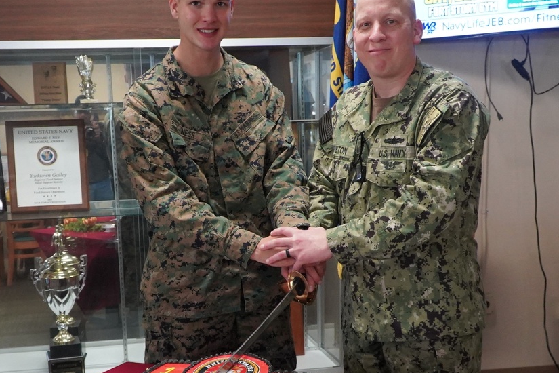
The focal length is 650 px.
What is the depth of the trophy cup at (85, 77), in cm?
263.5
